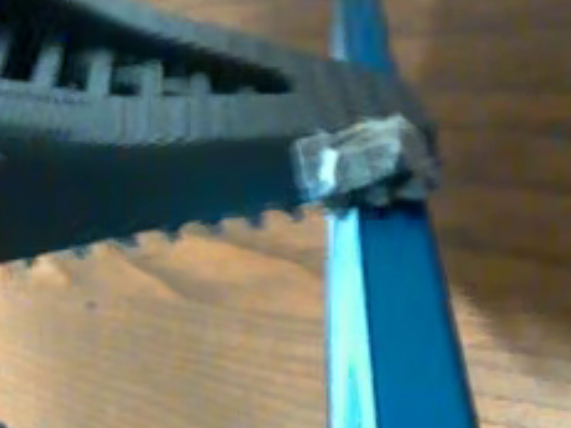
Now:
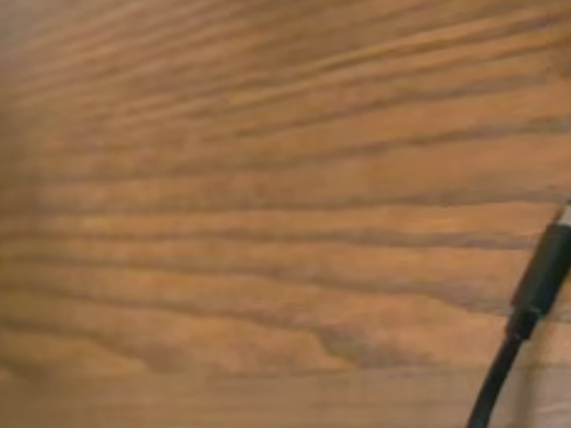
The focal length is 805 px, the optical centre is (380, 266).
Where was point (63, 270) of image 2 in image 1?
hidden
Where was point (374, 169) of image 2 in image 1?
out of view
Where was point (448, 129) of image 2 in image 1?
out of view
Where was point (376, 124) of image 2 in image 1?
out of view
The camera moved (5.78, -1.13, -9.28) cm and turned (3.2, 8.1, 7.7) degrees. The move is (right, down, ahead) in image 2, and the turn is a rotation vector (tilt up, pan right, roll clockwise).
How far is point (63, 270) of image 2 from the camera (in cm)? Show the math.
Match in image 1: hidden, so can't triangulate
Estimated depth ~ 31.4 cm
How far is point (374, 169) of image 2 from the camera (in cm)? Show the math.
Match in image 1: out of view, so can't triangulate
Estimated depth ~ 23.0 cm
